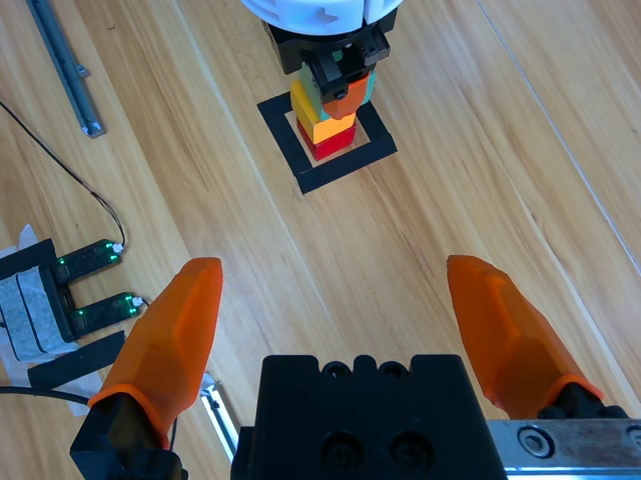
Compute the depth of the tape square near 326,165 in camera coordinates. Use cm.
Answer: 37.7 cm.
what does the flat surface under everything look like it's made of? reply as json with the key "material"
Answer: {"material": "wood"}
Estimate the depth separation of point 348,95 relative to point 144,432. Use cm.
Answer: 14.4 cm.
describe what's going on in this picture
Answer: an open gripper with orange fingertips looks down at a surface where another robot gripper is at a small stack of colored blocks inside a black square, with some cables and electronics off to the left.
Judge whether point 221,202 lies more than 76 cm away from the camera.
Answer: No.
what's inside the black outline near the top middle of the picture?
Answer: a stack of colored blocks
